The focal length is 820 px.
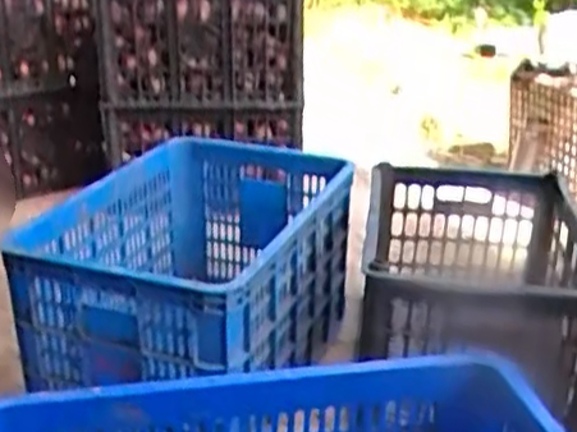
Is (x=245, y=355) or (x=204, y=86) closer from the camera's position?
(x=245, y=355)

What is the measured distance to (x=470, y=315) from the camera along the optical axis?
122.8 cm

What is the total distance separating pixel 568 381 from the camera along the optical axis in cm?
117.4

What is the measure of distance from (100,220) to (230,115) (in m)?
0.539

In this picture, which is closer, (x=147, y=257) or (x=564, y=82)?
(x=147, y=257)

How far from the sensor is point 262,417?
84.4cm

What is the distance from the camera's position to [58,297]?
1096 millimetres

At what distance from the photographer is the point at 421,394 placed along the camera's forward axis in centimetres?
85.8

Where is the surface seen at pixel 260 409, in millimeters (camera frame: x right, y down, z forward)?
(-29, 199, 846)

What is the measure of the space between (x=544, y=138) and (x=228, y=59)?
2.535 feet

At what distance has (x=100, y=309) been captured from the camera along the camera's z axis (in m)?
1.078

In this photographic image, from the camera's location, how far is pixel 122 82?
71.37 inches

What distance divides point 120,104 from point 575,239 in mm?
990

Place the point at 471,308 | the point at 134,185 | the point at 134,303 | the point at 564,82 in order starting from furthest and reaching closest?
the point at 564,82, the point at 134,185, the point at 471,308, the point at 134,303

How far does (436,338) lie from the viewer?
108.1cm

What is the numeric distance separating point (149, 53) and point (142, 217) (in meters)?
0.484

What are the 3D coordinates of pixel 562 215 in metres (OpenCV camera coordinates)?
(0.458, -0.001, 1.382)

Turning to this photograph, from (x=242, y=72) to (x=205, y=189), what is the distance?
35.9cm

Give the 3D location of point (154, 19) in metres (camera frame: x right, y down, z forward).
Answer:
(-0.279, -0.408, 1.708)

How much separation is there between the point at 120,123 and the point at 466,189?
0.773m

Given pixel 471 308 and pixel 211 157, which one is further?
pixel 211 157

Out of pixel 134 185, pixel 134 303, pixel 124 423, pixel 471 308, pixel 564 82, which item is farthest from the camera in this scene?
pixel 564 82

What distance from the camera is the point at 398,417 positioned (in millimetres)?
880
